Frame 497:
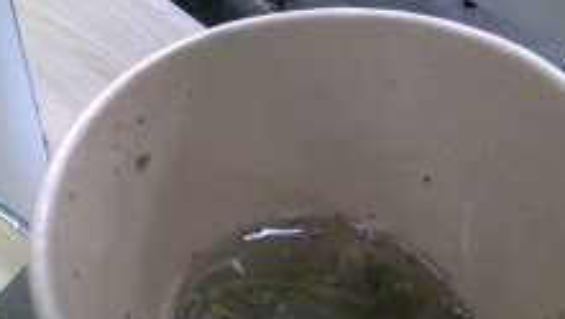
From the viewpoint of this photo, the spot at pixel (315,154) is 117 mm away.
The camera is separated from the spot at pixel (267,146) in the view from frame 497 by 114 mm.
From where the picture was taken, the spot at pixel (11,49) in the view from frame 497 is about 268 mm away.
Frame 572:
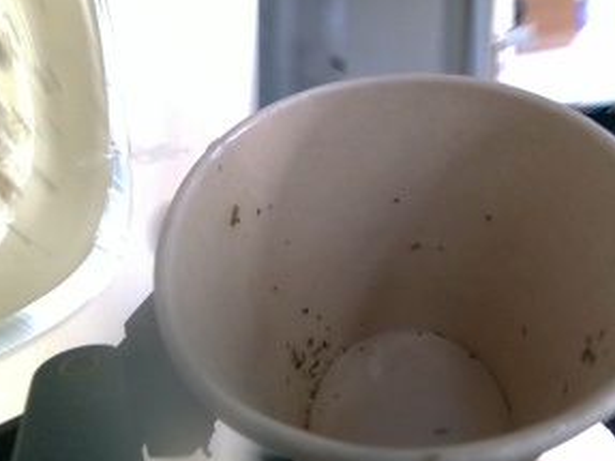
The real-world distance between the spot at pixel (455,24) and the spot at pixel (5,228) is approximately 1561 mm.
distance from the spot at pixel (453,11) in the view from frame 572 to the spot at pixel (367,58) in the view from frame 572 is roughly 313 mm
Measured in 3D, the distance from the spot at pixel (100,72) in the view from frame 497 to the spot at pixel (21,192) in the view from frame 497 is 179 mm.
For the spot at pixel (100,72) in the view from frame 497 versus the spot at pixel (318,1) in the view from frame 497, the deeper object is the spot at pixel (318,1) in the view from frame 497.
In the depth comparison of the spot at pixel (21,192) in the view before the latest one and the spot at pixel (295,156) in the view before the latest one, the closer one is the spot at pixel (295,156) in the view before the latest one.
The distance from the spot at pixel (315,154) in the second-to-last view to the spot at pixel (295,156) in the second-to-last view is 4 mm.
